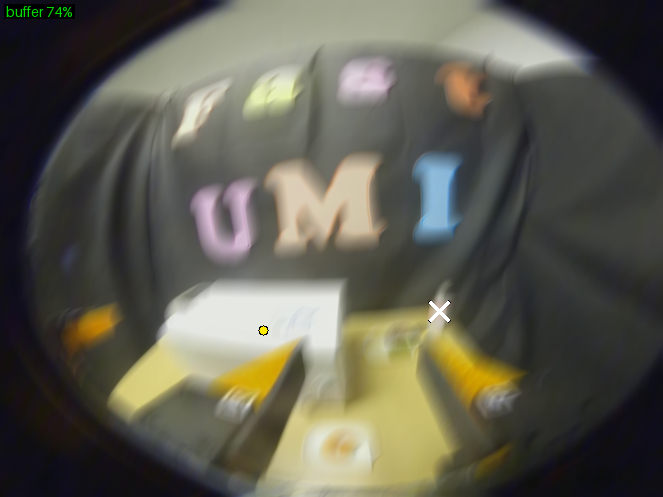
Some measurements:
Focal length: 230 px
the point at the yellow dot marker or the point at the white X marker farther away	The point at the white X marker.
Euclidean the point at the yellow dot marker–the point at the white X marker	21.2 in.
